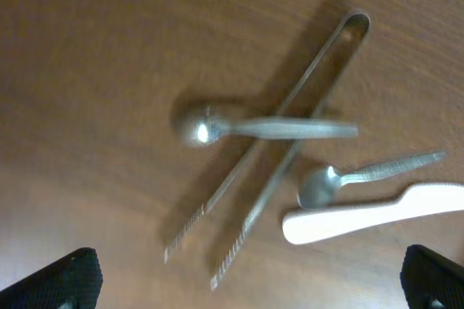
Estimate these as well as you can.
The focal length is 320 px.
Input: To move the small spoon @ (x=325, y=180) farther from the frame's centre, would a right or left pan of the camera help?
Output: left
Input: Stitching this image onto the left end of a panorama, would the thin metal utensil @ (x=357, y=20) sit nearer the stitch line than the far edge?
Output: yes
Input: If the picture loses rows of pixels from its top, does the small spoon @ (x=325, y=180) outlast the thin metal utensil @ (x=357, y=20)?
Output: yes
